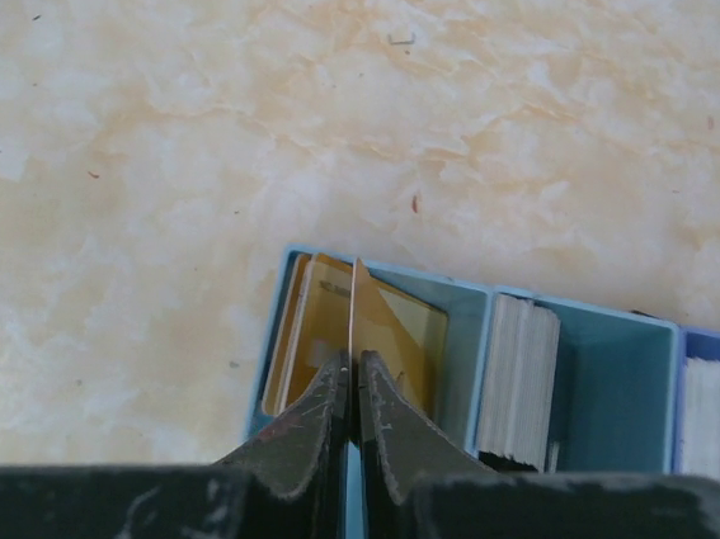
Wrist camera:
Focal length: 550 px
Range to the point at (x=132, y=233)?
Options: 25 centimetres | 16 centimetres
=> 25 centimetres
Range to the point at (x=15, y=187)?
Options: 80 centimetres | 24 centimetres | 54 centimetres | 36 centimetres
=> 24 centimetres
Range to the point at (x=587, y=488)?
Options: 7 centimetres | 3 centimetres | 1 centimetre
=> 3 centimetres
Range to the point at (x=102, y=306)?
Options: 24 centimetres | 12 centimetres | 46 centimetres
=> 24 centimetres
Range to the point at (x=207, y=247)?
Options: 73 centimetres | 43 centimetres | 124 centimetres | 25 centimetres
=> 25 centimetres
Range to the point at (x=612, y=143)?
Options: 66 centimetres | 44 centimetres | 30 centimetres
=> 30 centimetres
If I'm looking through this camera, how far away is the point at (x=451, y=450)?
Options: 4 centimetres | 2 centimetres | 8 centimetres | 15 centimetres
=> 8 centimetres
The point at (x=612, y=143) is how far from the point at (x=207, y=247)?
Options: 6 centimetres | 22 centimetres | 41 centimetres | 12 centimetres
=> 22 centimetres
